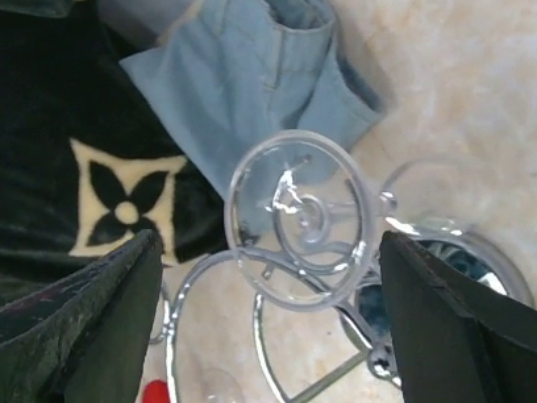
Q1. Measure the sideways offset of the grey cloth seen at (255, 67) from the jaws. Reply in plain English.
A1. Laterally, the grey cloth seen at (255, 67) lies away from the gripper tips by 2.4 cm to the left.

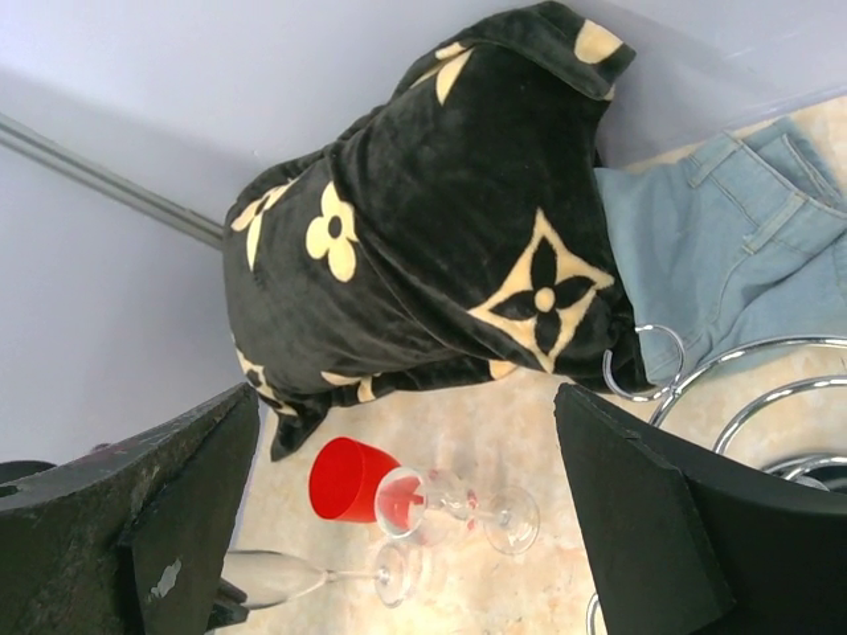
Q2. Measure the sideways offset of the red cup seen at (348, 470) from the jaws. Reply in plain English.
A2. Laterally, the red cup seen at (348, 470) lies away from the gripper tips by 7.0 cm to the left.

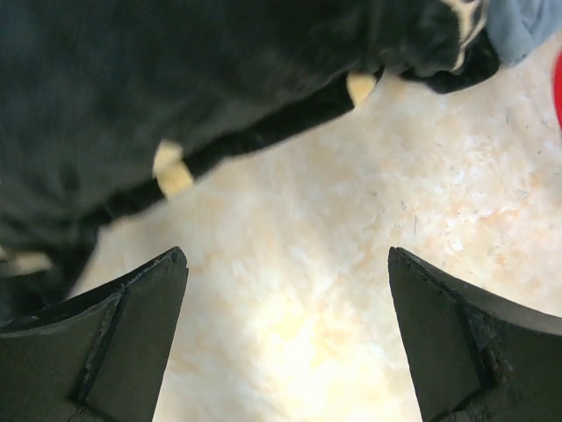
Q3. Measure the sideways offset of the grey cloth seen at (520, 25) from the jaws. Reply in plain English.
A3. Laterally, the grey cloth seen at (520, 25) lies away from the gripper tips by 26.5 cm to the right.

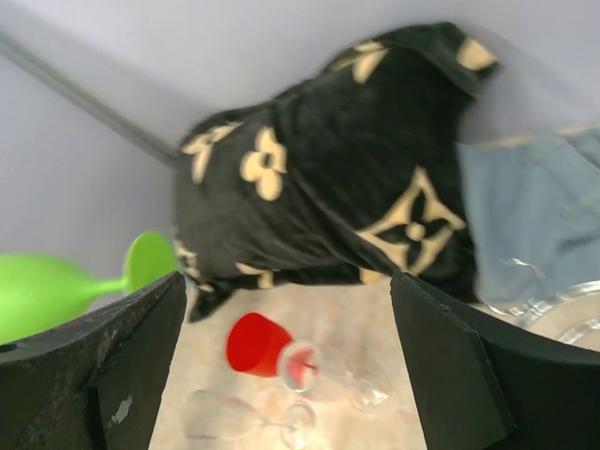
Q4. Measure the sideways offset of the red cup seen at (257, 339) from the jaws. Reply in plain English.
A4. Laterally, the red cup seen at (257, 339) lies away from the gripper tips by 5.4 cm to the left.

